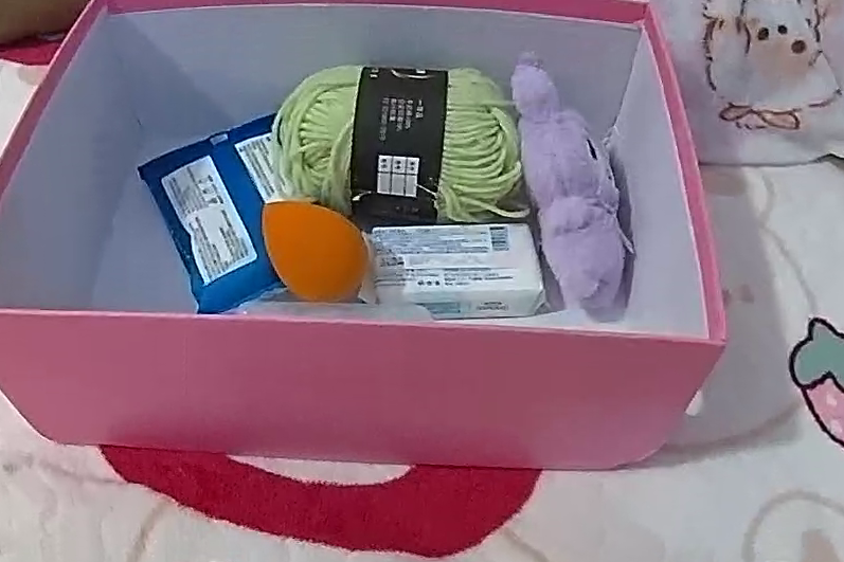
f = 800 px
Confirm or deny: the orange egg-shaped sponge at [319, 253] is wider than 0.07 metres. (yes/no)
Answer:
No.
Estimate how far from the lens the orange egg-shaped sponge at [319, 253] is. (Unit: m)
Answer:
Close to 0.331 metres.
Tell me how far it is between the orange egg-shaped sponge at [319, 253] and the pink box at [42, 325]. (Unit: m)
Answer:
Around 0.124 metres.
What is the depth value of the pink box at [42, 325] in m?
Answer:
The depth is 0.248 metres.
